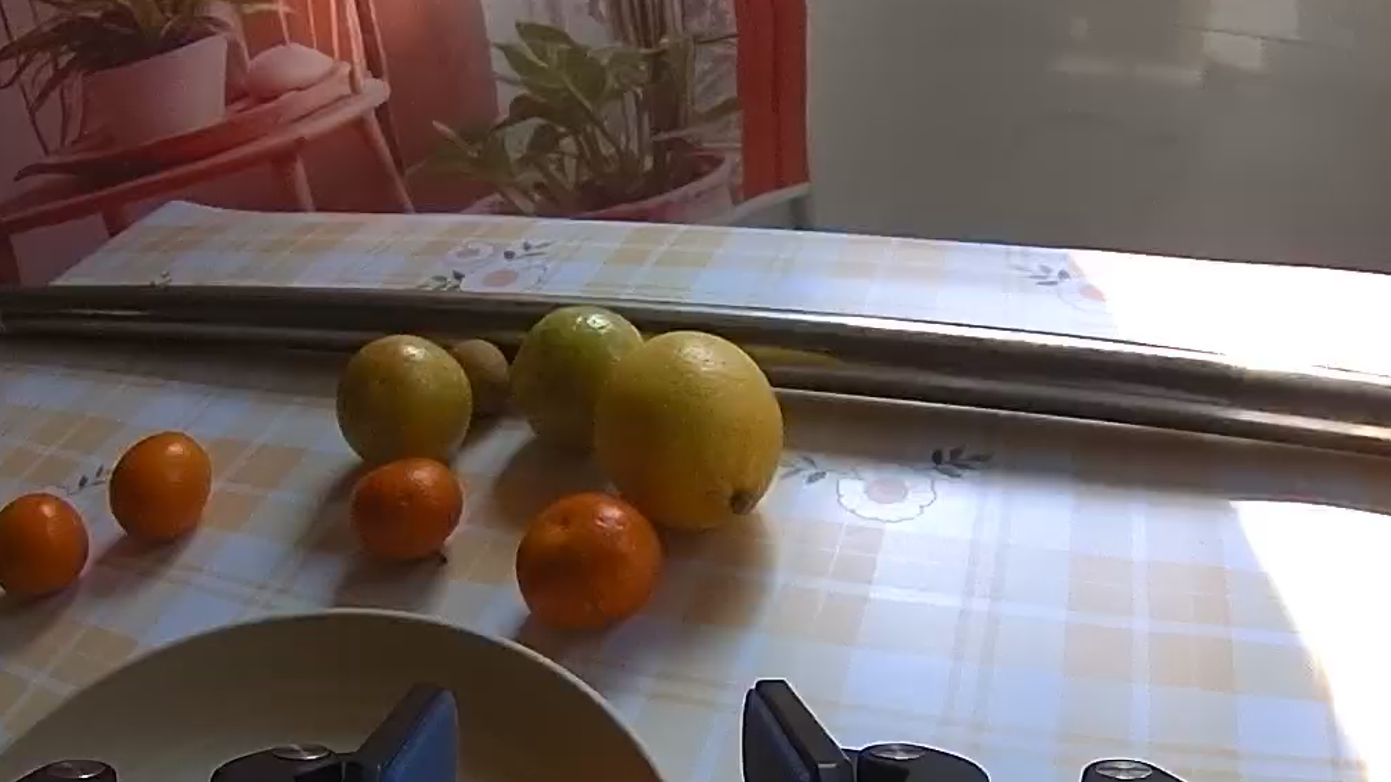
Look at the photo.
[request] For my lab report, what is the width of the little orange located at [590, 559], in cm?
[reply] 3.8
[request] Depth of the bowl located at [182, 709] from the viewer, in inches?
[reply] 10.0
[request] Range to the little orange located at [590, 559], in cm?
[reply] 26.8
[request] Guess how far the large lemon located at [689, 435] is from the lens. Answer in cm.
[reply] 28.3
